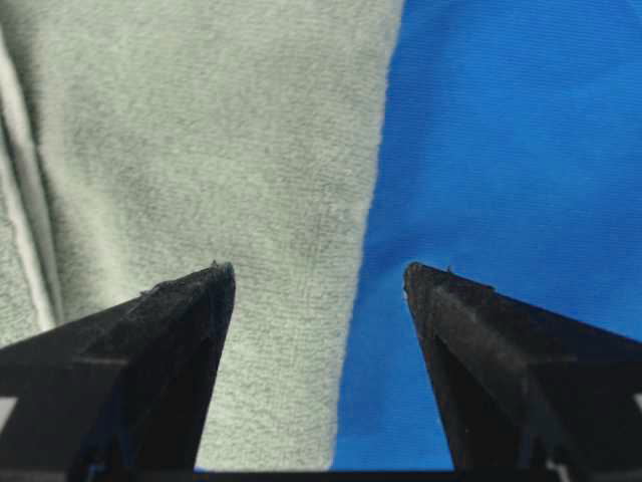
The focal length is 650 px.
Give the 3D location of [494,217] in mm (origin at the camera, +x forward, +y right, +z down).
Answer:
(289, 78, -15)

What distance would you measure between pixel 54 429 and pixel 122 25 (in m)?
0.204

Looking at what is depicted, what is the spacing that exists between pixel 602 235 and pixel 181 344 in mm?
240

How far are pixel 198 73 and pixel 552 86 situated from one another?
15.6cm

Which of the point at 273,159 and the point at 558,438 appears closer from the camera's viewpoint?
the point at 558,438

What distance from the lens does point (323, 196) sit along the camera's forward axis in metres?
0.245

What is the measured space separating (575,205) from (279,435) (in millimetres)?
165

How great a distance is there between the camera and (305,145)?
9.56 inches

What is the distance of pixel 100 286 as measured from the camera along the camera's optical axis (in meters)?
0.251

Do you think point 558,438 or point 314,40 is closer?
point 558,438

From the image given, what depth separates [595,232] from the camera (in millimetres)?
293

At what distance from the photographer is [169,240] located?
244 millimetres

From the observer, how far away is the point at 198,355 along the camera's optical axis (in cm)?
12.9

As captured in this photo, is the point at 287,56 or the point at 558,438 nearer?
the point at 558,438

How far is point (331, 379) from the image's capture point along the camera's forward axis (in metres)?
0.250

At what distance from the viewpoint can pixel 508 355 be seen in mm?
91

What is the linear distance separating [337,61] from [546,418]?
0.612 feet

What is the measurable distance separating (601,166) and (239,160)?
164mm

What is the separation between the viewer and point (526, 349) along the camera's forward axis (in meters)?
0.091

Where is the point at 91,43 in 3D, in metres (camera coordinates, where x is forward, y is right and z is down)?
(0.247, -0.085, -0.078)

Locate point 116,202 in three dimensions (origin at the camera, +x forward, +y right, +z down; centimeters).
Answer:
(24.6, -7.6, -1.8)
